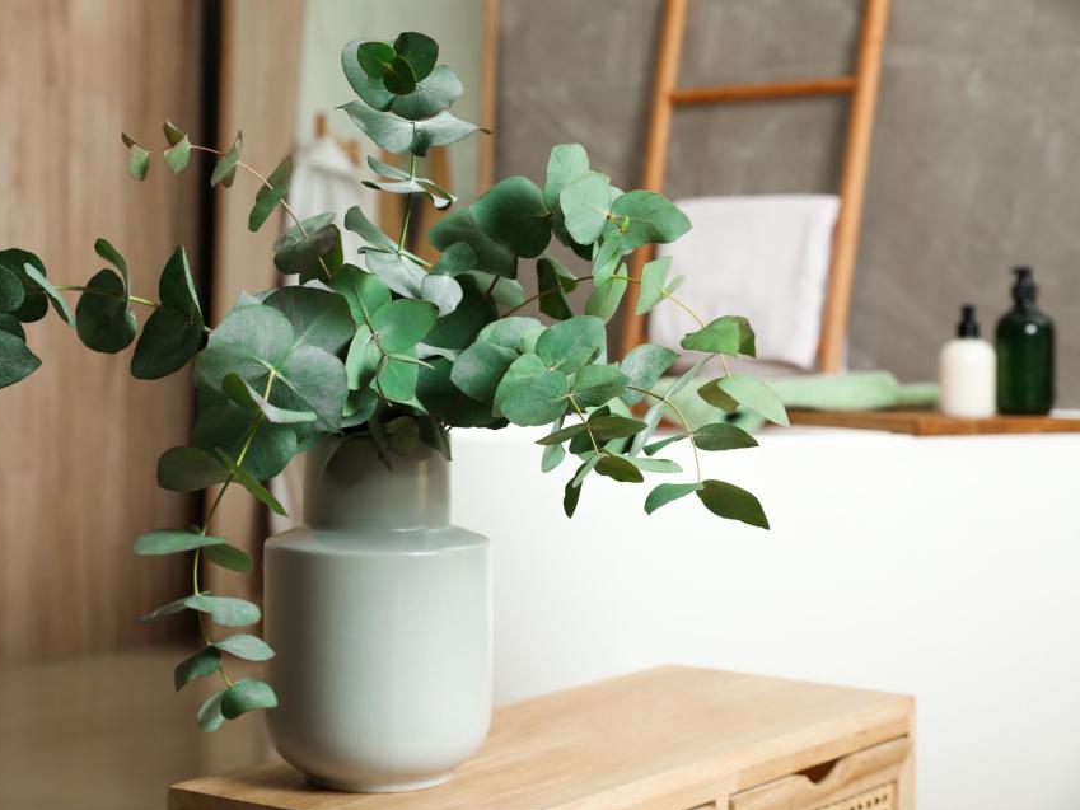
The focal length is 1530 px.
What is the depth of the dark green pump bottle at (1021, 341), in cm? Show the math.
Edge pixels: (1025, 265), (1025, 415)
True size ≈ 22.3 cm
Size in the image = 415 − 265 = 150 px
Depth = focal length × true size ÷ size in the image = 1530 × 22.3 ÷ 150 = 227.5 cm
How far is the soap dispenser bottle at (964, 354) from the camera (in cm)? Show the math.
Edge pixels: (967, 303), (967, 418)
True size ≈ 17.1 cm
Size in the image = 418 − 303 = 115 px
Depth = focal length × true size ÷ size in the image = 1530 × 17.1 ÷ 115 = 227.5 cm
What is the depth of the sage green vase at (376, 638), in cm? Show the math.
Edge pixels: (365, 438), (363, 791)
True size ≈ 23.9 cm
Size in the image = √((365 − 363)² + (791 − 438)²) = 353 px
Depth = focal length × true size ÷ size in the image = 1530 × 23.9 ÷ 353 = 103.6 cm
